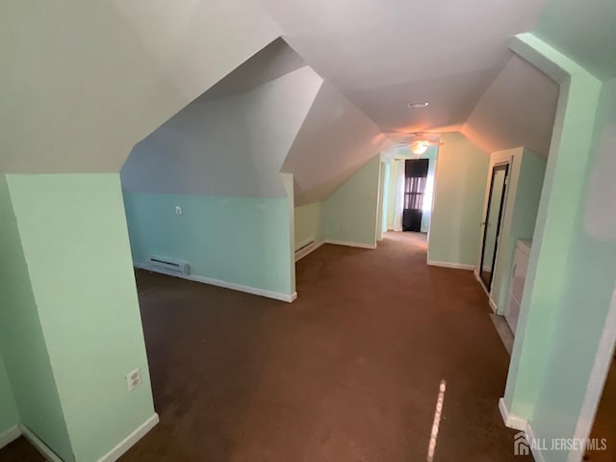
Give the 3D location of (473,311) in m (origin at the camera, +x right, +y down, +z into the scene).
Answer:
(1.93, 0.94, 3.11)

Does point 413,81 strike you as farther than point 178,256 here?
No

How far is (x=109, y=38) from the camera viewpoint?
88cm

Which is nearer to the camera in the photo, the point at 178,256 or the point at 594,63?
the point at 594,63

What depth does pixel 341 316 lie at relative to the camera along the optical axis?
303 centimetres

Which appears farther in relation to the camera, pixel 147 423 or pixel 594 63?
pixel 147 423

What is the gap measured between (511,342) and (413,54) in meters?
2.66

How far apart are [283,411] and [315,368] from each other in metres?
0.48

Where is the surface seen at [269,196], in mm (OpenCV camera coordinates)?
(-463, -406, 3164)

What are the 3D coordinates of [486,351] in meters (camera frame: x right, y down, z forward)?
(1.62, 1.09, 2.41)

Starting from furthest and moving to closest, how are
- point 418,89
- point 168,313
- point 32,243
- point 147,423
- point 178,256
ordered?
point 178,256 > point 168,313 > point 418,89 > point 147,423 > point 32,243

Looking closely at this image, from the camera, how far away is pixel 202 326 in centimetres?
284

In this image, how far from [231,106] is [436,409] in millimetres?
2761

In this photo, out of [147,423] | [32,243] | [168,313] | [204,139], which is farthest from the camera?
[168,313]

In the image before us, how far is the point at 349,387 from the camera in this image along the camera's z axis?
204 centimetres

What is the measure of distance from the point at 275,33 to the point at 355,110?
1480mm

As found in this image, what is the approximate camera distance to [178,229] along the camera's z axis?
3.95m

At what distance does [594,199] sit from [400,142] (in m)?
4.07

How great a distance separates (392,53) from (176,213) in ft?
11.3

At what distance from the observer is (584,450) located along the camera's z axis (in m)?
1.15

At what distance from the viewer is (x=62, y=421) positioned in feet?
4.35

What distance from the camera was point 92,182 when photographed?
50.5 inches

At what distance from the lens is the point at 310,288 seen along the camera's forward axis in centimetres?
375
